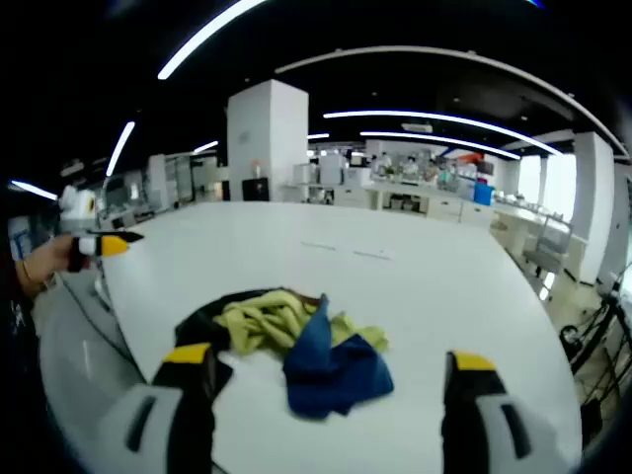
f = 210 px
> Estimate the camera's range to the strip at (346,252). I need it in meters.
About 0.609 m.
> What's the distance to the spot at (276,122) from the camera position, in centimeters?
Close to 252.9 cm.
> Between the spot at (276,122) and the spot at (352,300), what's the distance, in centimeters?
About 302.4 cm, straight-line.
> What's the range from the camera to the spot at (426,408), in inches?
The camera is 7.0 in from the spot at (426,408).
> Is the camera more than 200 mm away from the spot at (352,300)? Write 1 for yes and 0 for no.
1
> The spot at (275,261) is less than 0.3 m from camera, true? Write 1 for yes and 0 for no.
0
